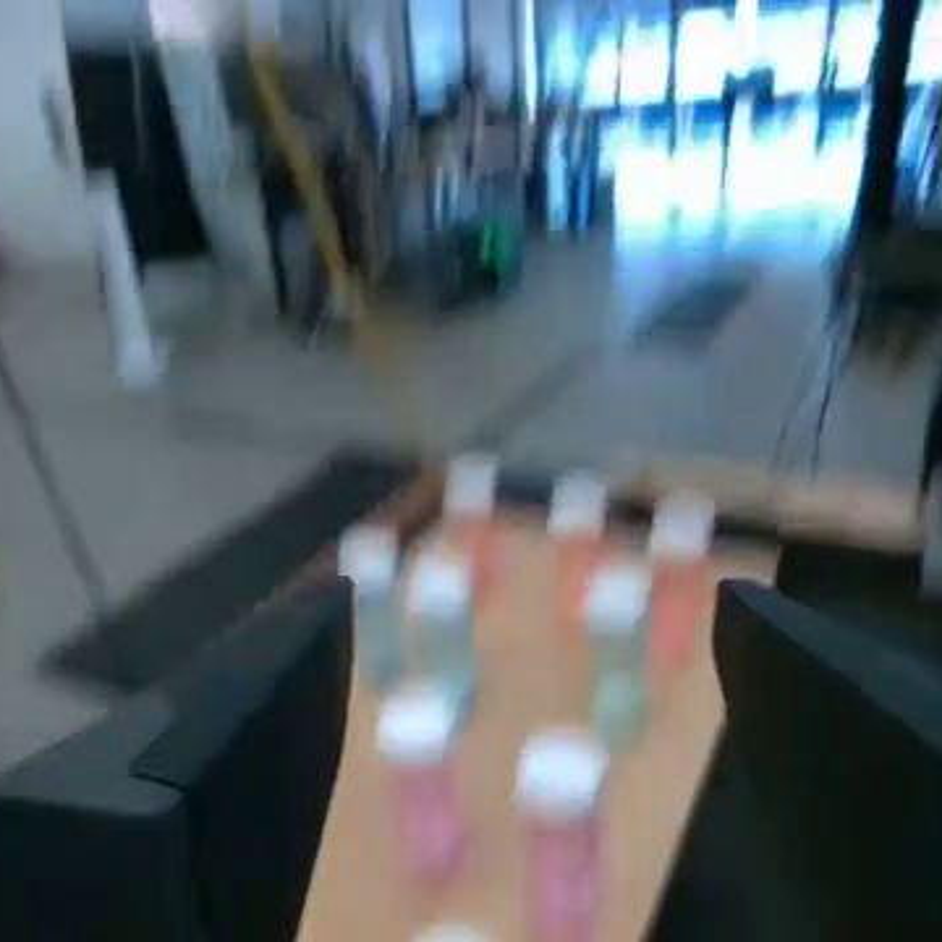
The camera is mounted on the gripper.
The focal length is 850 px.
Moving at the same steady speed straight from the camera, which could the gripper reach first, the white cap at pixel (561, 760) or the pink bottle at pixel (684, 524)?
the white cap

Does reaching the white cap at pixel (561, 760) with the camera take a longer move than reaching the pink bottle at pixel (684, 524)?
no

